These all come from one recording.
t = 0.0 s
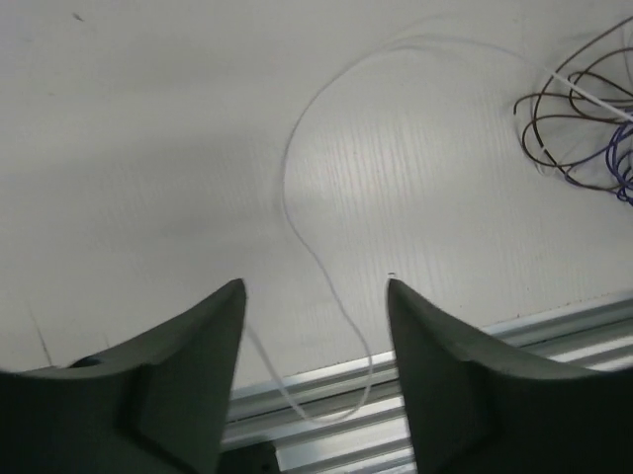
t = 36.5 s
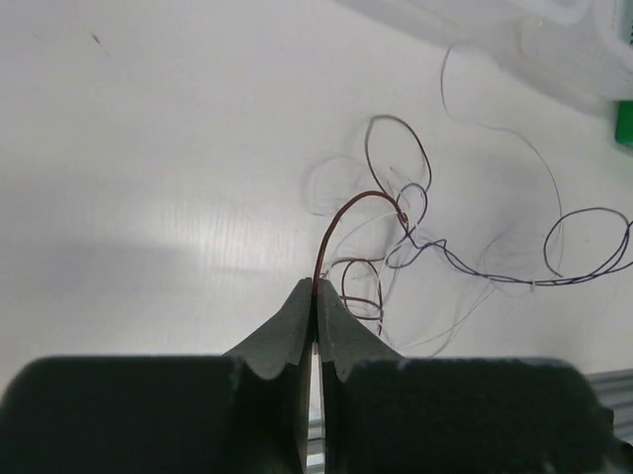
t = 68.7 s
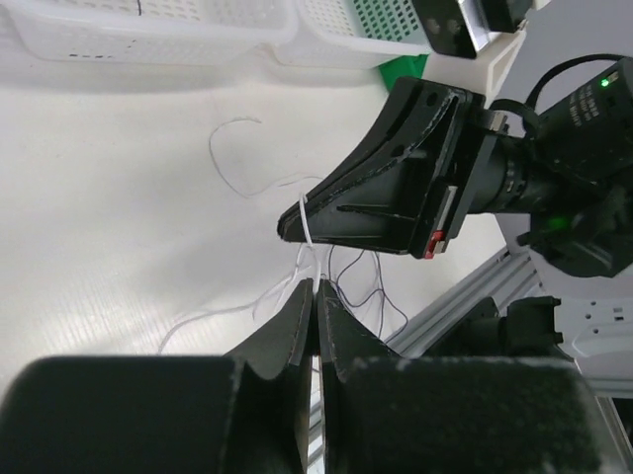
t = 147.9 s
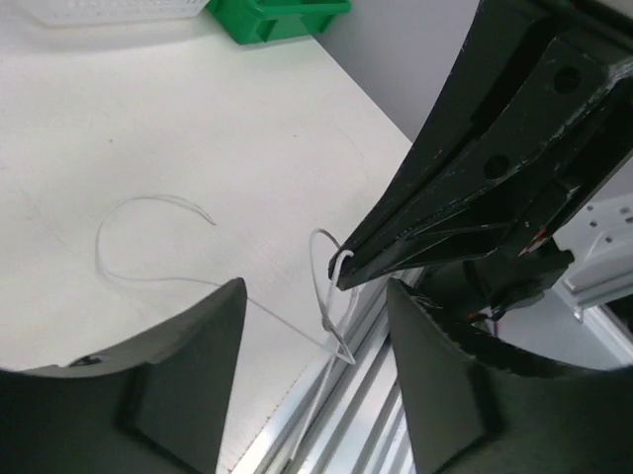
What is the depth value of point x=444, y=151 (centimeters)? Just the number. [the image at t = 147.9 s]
15.1

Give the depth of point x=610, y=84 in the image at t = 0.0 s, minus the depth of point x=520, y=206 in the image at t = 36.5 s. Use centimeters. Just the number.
-17.2

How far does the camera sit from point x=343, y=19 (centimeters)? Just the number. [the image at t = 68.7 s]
60.7

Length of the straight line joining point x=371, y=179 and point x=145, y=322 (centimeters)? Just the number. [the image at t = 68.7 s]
23.6

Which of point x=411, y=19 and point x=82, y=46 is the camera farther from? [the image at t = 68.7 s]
point x=411, y=19

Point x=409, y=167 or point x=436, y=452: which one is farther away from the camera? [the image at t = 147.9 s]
point x=409, y=167

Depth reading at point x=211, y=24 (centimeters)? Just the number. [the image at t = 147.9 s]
49.4

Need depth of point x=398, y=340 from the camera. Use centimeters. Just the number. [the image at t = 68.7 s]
51.4

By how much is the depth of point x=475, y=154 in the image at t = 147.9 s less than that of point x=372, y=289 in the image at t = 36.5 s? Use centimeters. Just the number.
22.4

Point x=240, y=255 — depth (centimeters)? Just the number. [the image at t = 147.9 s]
34.7

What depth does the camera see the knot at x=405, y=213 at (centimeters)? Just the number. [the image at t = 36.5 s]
38.0

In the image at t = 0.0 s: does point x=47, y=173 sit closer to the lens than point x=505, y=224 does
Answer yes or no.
Yes

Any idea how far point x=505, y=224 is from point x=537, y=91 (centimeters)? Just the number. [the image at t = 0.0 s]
10.0

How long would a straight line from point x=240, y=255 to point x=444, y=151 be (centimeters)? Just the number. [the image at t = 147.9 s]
23.4

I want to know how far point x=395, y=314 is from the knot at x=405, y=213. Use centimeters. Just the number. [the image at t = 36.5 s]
10.0

